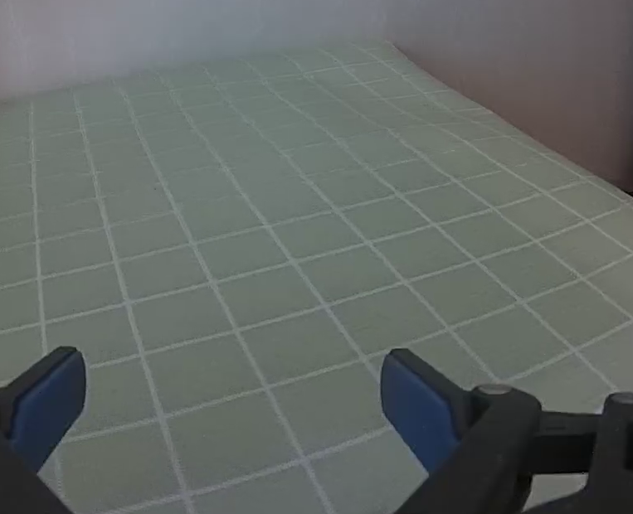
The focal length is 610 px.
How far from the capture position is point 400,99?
0.450 meters

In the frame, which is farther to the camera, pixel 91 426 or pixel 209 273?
pixel 209 273

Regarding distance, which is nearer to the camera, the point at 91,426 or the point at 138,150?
the point at 91,426

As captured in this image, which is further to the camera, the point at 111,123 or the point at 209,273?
the point at 111,123

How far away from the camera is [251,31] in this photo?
1.764ft

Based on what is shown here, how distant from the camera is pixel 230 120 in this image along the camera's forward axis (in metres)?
0.414

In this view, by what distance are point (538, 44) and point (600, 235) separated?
18.45 inches

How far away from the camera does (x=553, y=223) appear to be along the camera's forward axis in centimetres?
29.7

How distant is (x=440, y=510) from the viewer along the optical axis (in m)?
0.065

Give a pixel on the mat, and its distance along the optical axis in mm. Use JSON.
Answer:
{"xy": [250, 212], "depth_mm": 311}

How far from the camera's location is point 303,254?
27.9 centimetres

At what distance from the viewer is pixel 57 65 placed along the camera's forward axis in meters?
0.485

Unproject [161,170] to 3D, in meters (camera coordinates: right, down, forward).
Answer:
(-0.091, -0.051, 0.353)

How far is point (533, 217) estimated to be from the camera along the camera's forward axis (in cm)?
30.1

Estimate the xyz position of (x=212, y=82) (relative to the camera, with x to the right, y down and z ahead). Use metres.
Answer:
(-0.082, -0.141, 0.482)

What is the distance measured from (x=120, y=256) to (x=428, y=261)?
0.462ft

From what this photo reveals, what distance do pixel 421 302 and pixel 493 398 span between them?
155 mm

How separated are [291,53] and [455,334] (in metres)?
0.390
